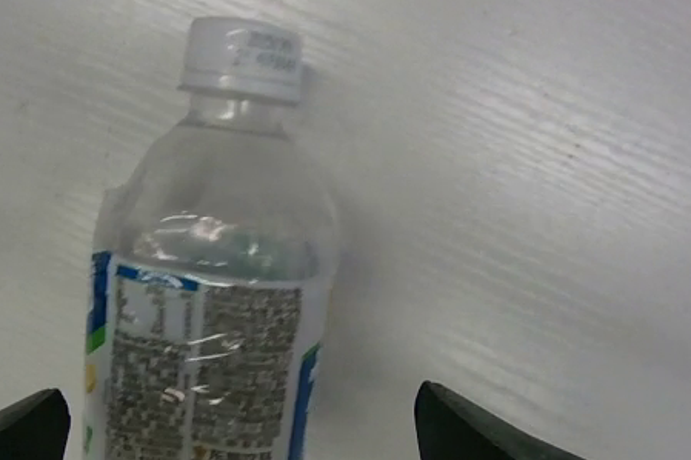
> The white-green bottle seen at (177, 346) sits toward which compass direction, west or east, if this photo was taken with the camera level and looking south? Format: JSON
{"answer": "east"}
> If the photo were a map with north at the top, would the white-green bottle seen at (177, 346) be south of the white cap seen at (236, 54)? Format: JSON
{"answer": "yes"}
